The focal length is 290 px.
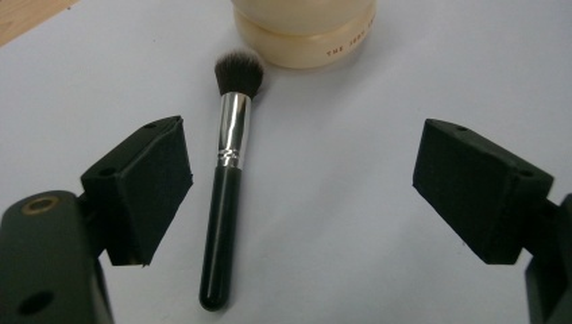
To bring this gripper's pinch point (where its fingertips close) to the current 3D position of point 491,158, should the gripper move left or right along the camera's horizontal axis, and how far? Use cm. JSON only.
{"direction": "right", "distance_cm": 4.6}

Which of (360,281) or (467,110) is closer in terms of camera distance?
(360,281)

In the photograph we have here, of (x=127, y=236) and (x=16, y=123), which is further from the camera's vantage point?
(x=16, y=123)

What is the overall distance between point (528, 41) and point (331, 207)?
0.192m

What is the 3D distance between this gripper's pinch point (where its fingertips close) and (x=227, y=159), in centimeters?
8.5

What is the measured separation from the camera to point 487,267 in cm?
16.2

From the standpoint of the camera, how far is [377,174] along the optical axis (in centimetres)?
18.5

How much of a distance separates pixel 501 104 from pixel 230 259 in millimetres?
203

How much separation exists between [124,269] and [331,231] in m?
0.128

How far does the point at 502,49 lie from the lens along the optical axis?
21.2 cm

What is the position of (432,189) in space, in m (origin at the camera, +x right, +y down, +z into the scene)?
(0.048, 0.009, 0.095)

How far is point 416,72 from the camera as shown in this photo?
0.689 feet

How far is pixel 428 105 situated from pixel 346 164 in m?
0.072

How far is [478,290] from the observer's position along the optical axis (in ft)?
0.521

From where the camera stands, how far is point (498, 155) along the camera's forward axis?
72mm

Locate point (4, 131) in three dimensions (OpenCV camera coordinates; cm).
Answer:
(-21.3, -2.3, 22.0)

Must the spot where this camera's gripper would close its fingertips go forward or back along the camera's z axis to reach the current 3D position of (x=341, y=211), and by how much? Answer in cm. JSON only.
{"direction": "forward", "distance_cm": 7.1}

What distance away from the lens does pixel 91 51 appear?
0.242m

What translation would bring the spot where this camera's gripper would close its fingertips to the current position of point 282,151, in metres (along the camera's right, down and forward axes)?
(-0.007, -0.002, 0.089)

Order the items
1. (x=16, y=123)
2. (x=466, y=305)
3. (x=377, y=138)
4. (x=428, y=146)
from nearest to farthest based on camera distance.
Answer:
(x=428, y=146)
(x=466, y=305)
(x=377, y=138)
(x=16, y=123)

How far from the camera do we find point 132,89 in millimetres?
224

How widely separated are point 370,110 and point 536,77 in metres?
0.118

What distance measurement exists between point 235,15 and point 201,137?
86mm

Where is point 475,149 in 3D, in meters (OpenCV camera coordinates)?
(0.050, -0.003, 0.077)

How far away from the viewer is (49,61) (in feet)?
0.792

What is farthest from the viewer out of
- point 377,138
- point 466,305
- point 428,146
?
point 377,138

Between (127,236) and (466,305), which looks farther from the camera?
(466,305)
